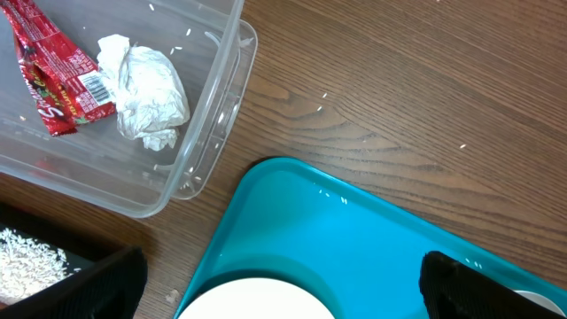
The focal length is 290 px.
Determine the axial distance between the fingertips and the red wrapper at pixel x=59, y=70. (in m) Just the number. 0.18
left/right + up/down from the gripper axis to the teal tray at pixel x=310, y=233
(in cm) right by 3, down by 13
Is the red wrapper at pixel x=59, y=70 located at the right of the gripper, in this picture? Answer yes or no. No.
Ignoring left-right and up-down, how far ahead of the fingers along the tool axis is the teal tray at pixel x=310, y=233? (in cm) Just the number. 17
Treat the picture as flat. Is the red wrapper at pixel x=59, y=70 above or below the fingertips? Above.
